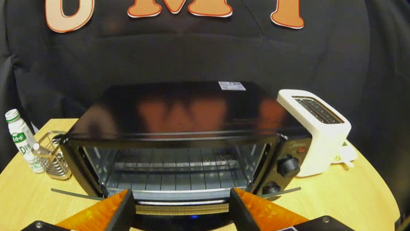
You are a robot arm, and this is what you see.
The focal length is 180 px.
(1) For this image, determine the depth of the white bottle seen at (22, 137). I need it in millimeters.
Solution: about 236 millimeters
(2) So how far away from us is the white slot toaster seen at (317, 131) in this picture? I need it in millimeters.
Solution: about 302 millimeters
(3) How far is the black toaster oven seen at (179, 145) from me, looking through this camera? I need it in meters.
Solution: about 0.185 meters
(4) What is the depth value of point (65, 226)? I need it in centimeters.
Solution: about 6.3 centimeters
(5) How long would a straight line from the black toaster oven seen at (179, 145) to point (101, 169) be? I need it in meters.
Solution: about 0.151 meters
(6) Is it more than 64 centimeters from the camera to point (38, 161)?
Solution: no
